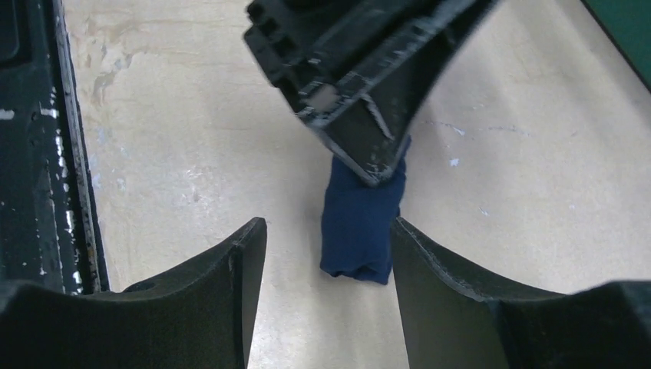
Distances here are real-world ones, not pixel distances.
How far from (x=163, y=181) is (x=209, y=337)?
163 mm

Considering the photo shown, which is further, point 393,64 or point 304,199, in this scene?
point 304,199

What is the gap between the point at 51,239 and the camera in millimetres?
204

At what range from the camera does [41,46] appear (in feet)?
0.744

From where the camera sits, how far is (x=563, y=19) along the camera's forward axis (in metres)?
0.238

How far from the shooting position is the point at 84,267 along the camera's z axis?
0.666 ft

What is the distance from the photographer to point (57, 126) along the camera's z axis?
0.712ft

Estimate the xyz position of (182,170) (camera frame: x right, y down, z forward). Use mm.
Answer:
(-97, -13, 216)

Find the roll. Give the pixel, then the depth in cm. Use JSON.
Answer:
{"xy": [361, 219], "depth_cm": 18.5}

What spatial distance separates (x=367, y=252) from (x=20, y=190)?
0.723 ft

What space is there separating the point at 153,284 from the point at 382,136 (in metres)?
0.115

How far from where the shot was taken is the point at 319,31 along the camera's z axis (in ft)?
0.337

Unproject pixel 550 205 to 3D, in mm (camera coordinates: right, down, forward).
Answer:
(142, 10, 214)

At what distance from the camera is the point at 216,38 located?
23.3 cm

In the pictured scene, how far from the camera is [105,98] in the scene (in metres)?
0.224

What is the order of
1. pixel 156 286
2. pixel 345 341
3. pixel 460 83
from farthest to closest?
pixel 460 83, pixel 345 341, pixel 156 286

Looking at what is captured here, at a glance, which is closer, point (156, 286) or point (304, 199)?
point (156, 286)

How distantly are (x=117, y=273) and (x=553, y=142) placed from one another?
11.60 inches
